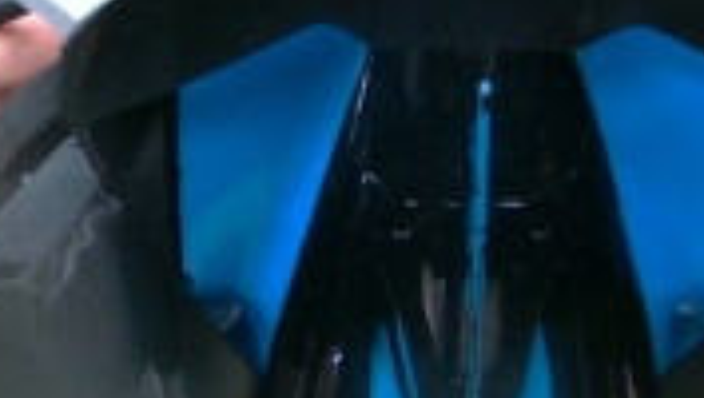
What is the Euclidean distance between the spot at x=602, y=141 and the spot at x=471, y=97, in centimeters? 1.2 cm
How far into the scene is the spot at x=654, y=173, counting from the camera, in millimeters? 73 mm
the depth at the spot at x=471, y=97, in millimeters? 75 mm
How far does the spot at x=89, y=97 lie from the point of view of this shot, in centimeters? 7.0 cm
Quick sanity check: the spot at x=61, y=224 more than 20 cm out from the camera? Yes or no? no
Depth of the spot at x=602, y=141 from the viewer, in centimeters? 7.2 cm
